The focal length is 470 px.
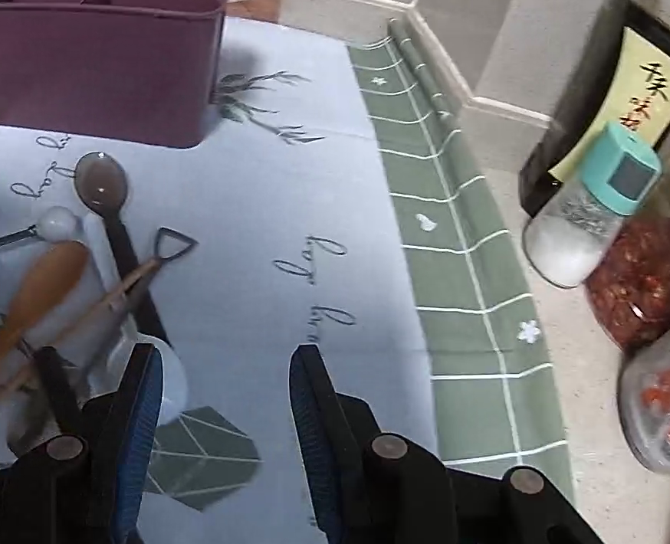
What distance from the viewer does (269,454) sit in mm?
204

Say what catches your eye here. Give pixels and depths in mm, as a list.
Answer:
- black handle [106, 196]: 258 mm
- purple rectangular plastic utensil holder [92, 62]: 246 mm
- white spoon [60, 224]: 241 mm
- small metal shovel-shaped spoon [171, 250]: 256 mm
- teal cap [619, 168]: 259 mm
- long light wooden spoon [14, 322]: 194 mm

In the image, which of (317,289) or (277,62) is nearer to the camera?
(317,289)

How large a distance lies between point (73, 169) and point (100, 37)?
93 millimetres

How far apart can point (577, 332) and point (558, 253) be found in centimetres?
5.9

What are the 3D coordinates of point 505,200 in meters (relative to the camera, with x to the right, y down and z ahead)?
(0.148, -0.057, 0.382)

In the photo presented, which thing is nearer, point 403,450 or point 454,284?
point 403,450

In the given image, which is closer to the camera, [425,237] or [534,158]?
[425,237]

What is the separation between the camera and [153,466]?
7.24 inches

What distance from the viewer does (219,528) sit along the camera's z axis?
17.7cm

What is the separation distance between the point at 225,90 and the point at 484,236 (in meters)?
0.238

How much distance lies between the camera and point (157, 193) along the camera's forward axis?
28.0 centimetres

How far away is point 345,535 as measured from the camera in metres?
0.071

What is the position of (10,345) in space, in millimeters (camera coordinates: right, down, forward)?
(-156, 39, 189)

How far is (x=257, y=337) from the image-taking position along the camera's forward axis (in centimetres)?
23.9

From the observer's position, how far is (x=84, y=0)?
0.246 meters

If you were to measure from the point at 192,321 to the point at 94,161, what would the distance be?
0.426ft

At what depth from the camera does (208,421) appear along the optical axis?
20.5cm
